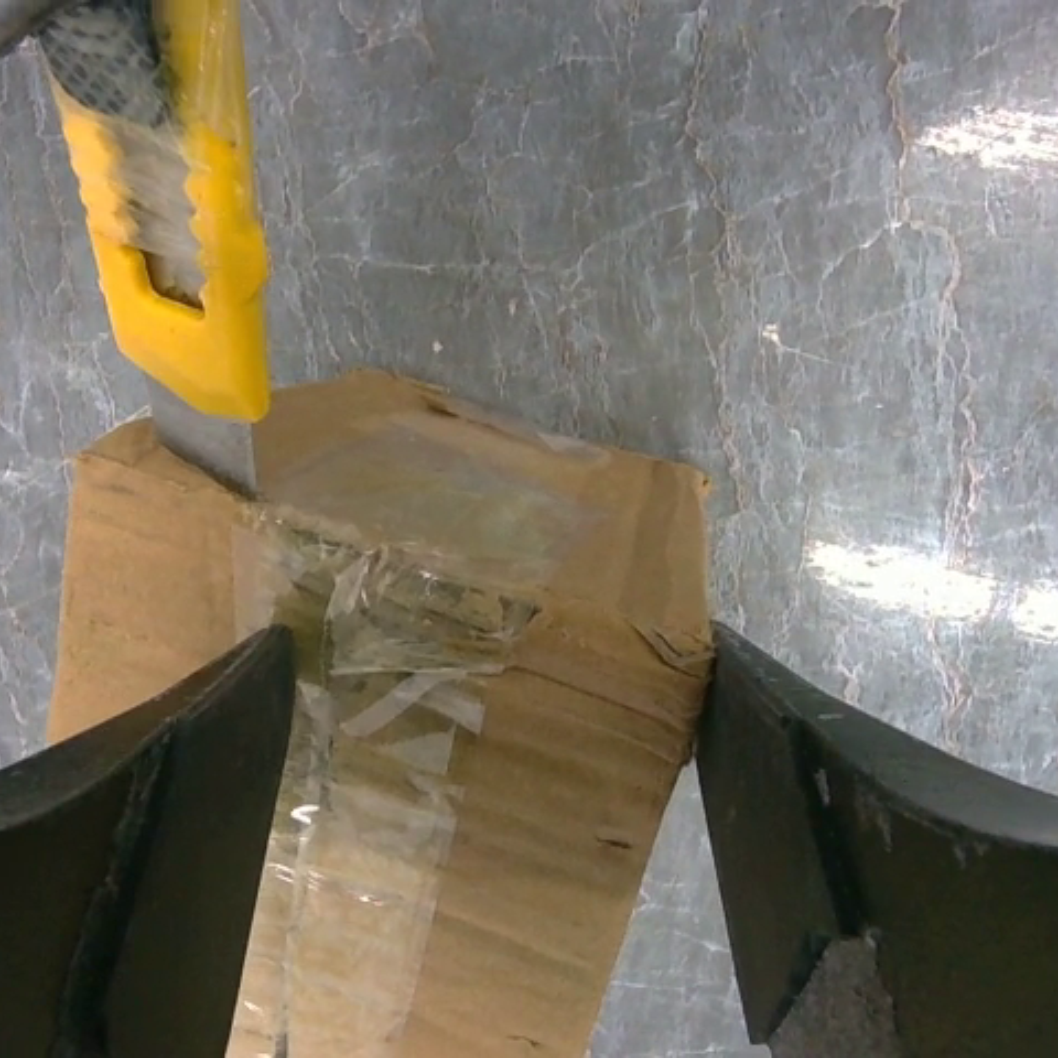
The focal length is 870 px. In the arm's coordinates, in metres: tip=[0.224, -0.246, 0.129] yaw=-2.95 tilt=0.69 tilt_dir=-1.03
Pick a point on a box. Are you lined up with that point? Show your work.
Box: pixel (483, 583)
Spot straight below the gripper: (490, 640)
Error right in the image ≈ 0.004 m
Error up in the image ≈ 0.016 m
Image right, in the arm's axes = (cos(yaw), sin(yaw)) = (cos(-2.95), sin(-2.95)) = (-0.982, -0.190)
Image up, in the arm's axes = (-sin(yaw), cos(yaw)) = (0.190, -0.982)
Move = error right × image right + error up × image up = 0.004 × (-0.982, -0.190) + 0.016 × (0.190, -0.982) = (-0.001, -0.016) m
Goal = tip + move = (0.224, -0.246) + (-0.001, -0.016) = (0.223, -0.262) m
Length of the move = √((-0.001)² + (-0.016)²) = 0.016 m
Lined up (within 0.02 m)? 0.016 < 0.02, so yes
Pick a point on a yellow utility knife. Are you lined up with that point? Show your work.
Yellow utility knife: pixel (146, 71)
Spot straight below the gripper: (490, 640)
Error right in the image ≈ -0.024 m
Error up in the image ≈ 0.080 m
Image right, in the arm's axes = (cos(yaw), sin(yaw)) = (cos(-2.95), sin(-2.95)) = (-0.982, -0.190)
Image up, in the arm's axes = (-sin(yaw), cos(yaw)) = (0.190, -0.982)
Move = error right × image right + error up × image up = -0.024 × (-0.982, -0.190) + 0.080 × (0.190, -0.982) = (0.039, -0.074) m
Goal = tip + move = (0.224, -0.246) + (0.039, -0.074) = (0.263, -0.320) m
Length of the move = √(0.039² + (-0.074)²) = 0.084 m
Lined up (within 0.02 m)? 0.084 ≥ 0.02, so no
